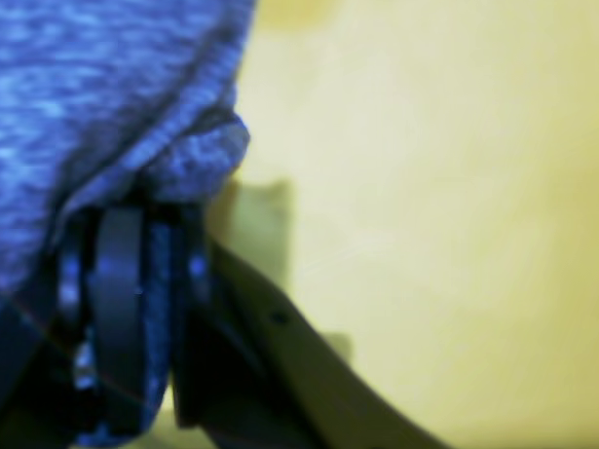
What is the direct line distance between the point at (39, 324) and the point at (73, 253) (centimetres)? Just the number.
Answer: 1.4
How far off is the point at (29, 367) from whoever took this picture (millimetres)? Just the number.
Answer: 68
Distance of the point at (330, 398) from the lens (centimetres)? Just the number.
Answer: 6.9
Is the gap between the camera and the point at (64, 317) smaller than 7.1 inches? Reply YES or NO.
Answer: YES.
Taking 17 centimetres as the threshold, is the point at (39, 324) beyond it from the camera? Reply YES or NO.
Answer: NO.
